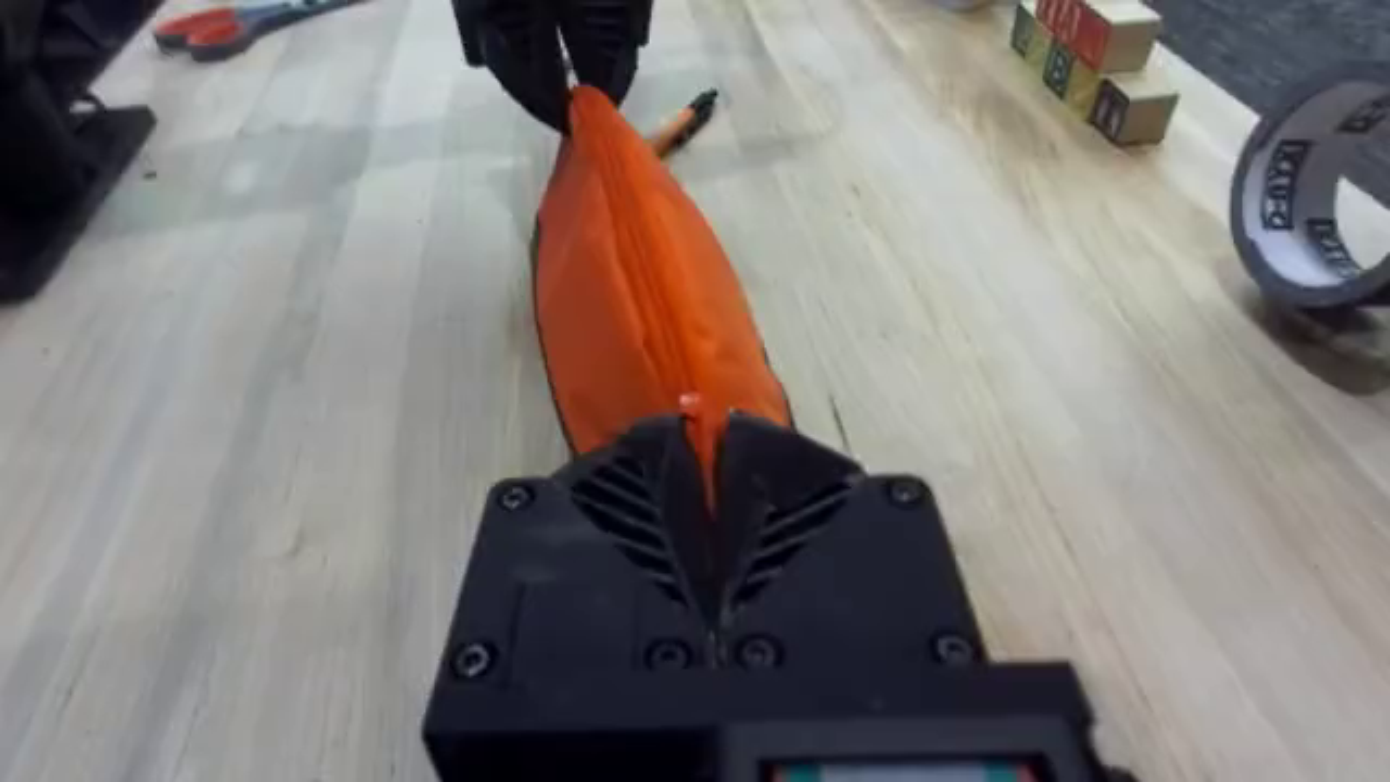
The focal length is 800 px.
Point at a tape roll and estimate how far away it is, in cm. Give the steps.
Location: (1306, 270)
Endpoints: (1309, 83), (1309, 307)
Size in the image = 307 - 83 = 224 px
Physical size ≈ 9.1 cm
Distance = focal length · physical size / size in the image = 800 · 9.1 / 224 = 32.5 cm
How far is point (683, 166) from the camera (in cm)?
46.9
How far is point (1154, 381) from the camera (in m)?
0.33
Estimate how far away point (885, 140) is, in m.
0.48
